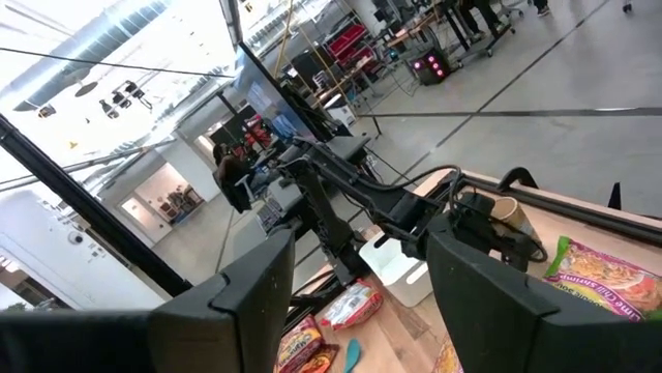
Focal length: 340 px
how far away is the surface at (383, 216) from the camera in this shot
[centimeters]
53.7 cm
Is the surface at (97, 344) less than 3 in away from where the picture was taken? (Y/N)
Y
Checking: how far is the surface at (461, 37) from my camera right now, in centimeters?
462.6 cm
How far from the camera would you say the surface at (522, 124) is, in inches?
102.3 in
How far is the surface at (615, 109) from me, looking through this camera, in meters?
2.057 m
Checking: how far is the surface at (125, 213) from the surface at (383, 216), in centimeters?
499.4 cm
